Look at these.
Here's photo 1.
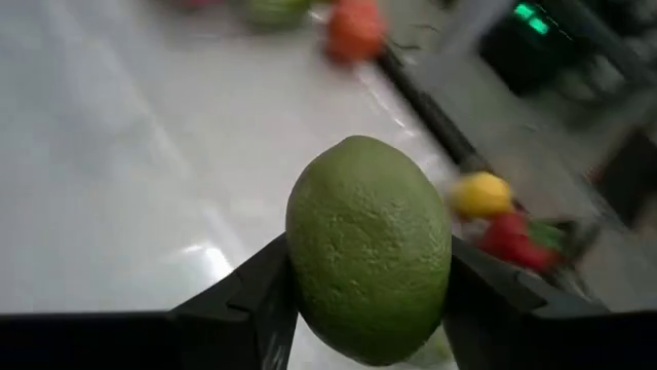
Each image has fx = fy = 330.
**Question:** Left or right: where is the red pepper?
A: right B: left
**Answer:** A

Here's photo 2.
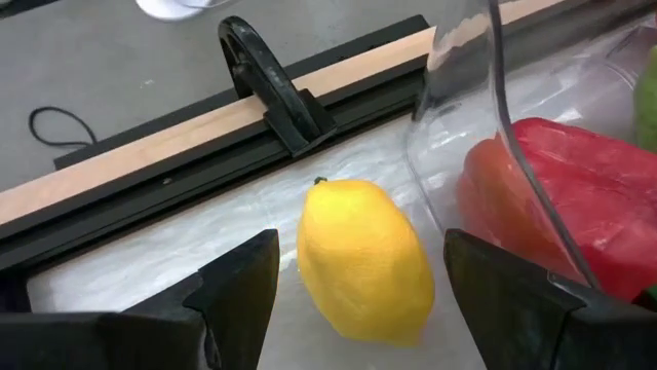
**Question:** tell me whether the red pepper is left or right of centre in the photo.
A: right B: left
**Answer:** A

